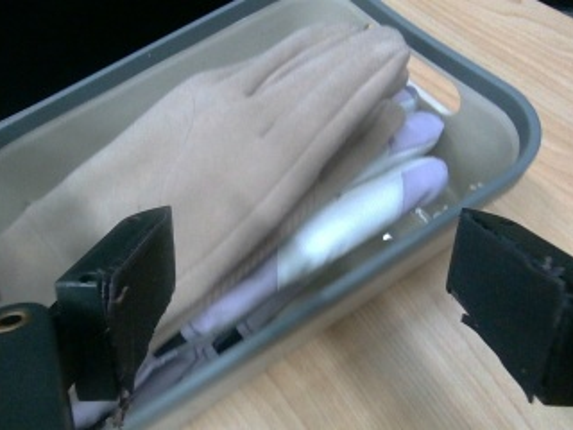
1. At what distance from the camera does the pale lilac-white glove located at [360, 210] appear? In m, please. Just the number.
0.17
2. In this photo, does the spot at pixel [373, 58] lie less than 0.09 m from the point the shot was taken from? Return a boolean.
False
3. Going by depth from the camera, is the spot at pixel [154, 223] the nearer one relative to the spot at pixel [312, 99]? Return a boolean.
True
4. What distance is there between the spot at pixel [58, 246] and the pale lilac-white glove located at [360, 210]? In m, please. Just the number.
0.14
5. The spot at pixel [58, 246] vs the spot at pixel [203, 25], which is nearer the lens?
spot at pixel [58, 246]
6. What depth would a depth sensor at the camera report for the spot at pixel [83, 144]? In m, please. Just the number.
0.25
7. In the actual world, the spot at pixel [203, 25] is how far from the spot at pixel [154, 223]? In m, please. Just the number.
0.21
